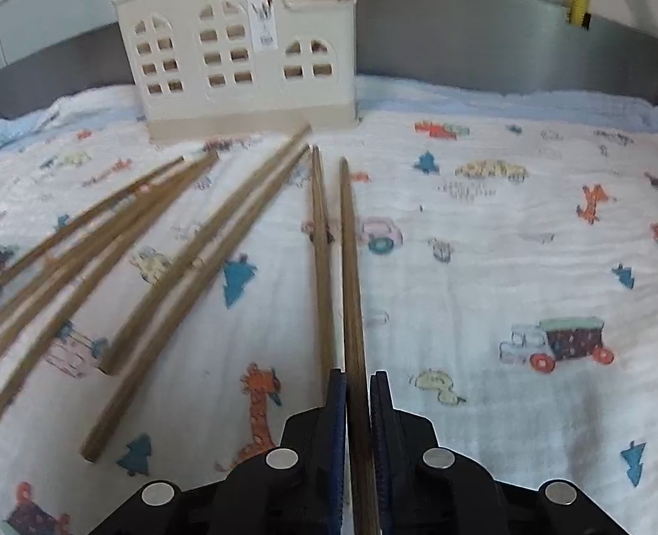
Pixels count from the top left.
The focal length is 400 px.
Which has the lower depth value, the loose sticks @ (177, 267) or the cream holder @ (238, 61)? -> The loose sticks
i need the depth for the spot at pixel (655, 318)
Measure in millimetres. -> ~154 millimetres
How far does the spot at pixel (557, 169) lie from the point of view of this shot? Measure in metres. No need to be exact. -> ~0.26 metres
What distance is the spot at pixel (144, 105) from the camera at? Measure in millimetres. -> ~307 millimetres
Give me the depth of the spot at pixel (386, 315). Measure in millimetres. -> ~174 millimetres
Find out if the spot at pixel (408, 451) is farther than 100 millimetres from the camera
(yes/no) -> No
